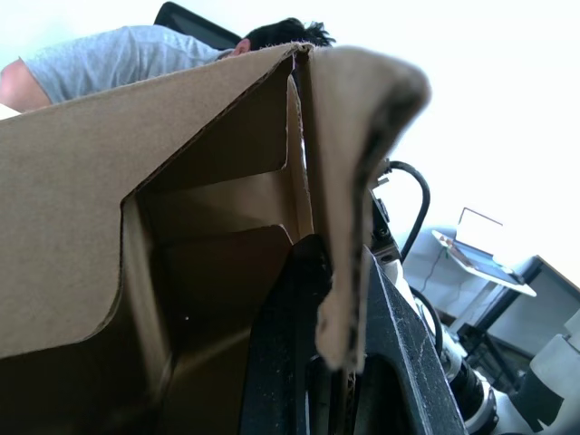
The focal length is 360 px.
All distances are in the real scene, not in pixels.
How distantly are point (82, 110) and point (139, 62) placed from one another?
0.864m

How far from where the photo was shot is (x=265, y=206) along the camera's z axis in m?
0.141

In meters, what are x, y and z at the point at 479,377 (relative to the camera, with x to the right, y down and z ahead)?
(0.173, 0.144, 0.317)

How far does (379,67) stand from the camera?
0.062 meters

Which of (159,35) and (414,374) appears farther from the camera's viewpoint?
(159,35)

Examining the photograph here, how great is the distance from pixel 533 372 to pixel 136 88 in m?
0.373

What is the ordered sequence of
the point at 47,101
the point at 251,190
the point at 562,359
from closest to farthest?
1. the point at 251,190
2. the point at 562,359
3. the point at 47,101

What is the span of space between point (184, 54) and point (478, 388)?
86.6 centimetres

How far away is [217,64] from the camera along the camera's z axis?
0.064m

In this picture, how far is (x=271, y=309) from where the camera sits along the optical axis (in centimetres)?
6.9

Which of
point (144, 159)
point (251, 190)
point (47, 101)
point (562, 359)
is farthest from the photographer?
point (47, 101)

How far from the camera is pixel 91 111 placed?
0.211ft

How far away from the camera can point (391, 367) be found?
2.36 inches

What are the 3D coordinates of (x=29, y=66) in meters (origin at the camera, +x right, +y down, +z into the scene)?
(-0.510, -0.296, 0.702)

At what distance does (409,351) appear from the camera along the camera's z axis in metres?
0.063

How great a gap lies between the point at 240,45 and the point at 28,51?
1.642 ft

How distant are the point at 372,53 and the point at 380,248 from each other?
0.207 meters

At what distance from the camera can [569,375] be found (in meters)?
0.277

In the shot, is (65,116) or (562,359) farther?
(562,359)

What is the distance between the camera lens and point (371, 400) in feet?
0.201

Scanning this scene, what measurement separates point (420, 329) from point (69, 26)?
3.555ft

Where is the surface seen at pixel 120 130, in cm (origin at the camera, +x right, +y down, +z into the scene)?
(-2.9, -1.5, 6.1)

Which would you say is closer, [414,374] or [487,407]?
[414,374]
